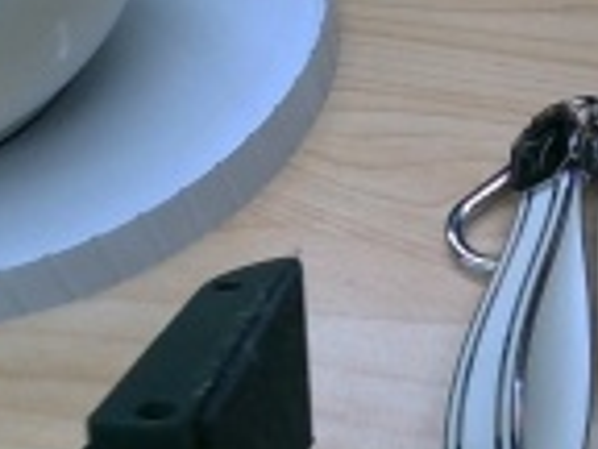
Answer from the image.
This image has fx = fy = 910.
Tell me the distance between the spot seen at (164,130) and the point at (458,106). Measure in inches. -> Roughly 3 inches.
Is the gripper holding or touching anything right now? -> The dark gripper finger doesn't appear to be holding anything in view.
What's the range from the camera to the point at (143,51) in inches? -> Roughly 9 inches.
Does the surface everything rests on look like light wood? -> Yes, light wood grain
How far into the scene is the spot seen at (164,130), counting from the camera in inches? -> Roughly 8 inches.
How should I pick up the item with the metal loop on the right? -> Grip its pale, dark-edged body gently
